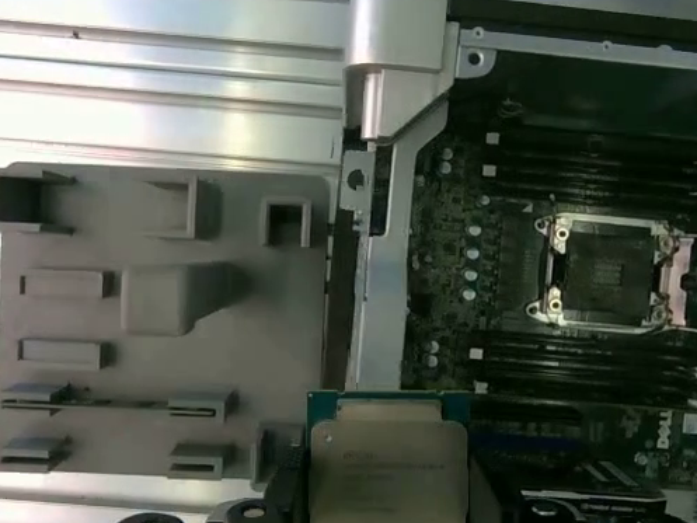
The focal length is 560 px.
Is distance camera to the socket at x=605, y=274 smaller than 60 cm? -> yep
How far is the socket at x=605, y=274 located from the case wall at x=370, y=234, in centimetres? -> 20.9 cm
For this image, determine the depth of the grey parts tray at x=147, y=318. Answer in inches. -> 9.3 in
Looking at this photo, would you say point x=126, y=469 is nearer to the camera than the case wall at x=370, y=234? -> nope
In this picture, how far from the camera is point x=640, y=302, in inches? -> 14.2 in
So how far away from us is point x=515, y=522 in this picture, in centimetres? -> 11.1 cm
